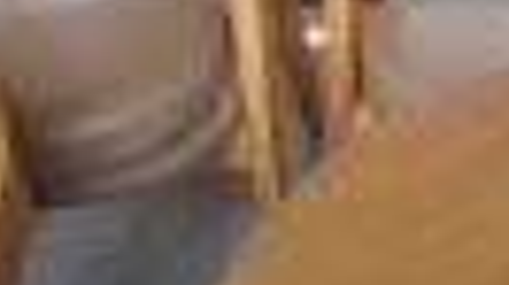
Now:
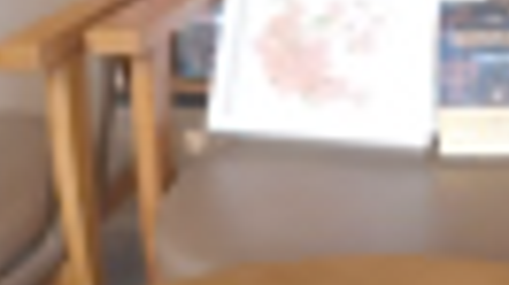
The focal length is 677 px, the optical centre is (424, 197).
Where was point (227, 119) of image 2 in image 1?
out of view
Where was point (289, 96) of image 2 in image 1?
out of view
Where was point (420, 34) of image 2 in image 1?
out of view
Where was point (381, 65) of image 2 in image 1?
out of view
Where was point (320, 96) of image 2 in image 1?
out of view
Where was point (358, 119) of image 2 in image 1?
out of view
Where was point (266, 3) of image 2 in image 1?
out of view
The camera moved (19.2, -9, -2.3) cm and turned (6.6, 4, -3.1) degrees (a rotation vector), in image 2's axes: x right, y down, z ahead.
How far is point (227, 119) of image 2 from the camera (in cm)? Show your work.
In image 1: out of view, so can't triangulate
Depth by eye ≈ 84.5 cm
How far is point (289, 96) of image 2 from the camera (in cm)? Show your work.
In image 1: out of view, so can't triangulate
Depth by eye ≈ 85.9 cm
